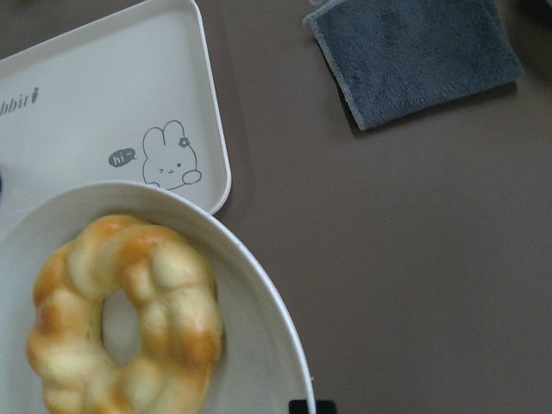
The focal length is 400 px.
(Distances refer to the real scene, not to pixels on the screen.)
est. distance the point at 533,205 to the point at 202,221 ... 23.3 cm
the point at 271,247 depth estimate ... 31.9 cm
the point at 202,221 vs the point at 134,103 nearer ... The point at 202,221
